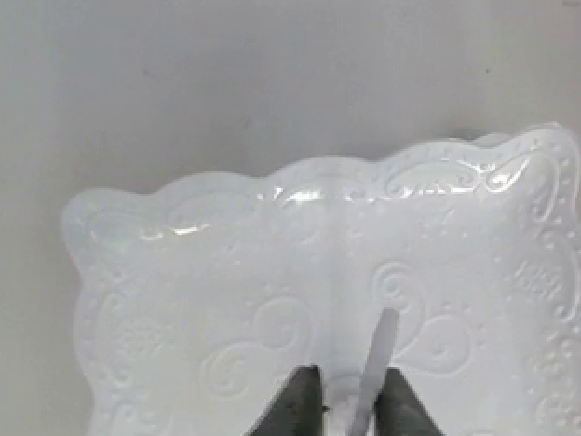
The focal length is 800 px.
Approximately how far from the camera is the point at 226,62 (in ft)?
1.717

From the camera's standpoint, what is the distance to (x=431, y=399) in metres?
0.223

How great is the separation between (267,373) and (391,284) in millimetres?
44

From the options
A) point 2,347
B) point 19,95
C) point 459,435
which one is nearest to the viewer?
point 459,435

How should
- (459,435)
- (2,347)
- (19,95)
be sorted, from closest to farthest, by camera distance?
1. (459,435)
2. (2,347)
3. (19,95)

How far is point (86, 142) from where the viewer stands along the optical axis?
51.9 centimetres

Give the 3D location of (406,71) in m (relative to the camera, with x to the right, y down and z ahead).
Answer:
(0.075, -0.092, 0.513)

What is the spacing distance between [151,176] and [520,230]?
31.9 cm

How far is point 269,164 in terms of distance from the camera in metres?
0.507

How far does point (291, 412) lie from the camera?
11.5 cm

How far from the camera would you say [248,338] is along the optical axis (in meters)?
0.230

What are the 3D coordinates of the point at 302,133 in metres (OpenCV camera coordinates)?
(0.009, -0.052, 0.510)

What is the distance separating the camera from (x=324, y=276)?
0.232 meters

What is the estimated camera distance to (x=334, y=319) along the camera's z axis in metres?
0.230

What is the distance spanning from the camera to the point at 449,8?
520mm

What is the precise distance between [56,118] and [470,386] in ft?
1.235

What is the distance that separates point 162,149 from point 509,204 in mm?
316

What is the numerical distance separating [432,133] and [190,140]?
0.152m

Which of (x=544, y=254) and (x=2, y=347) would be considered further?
(x=2, y=347)

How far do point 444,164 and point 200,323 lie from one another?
0.086 meters

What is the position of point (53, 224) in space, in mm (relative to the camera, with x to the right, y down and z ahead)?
(-146, 5, 510)

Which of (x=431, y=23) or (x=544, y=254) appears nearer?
(x=544, y=254)
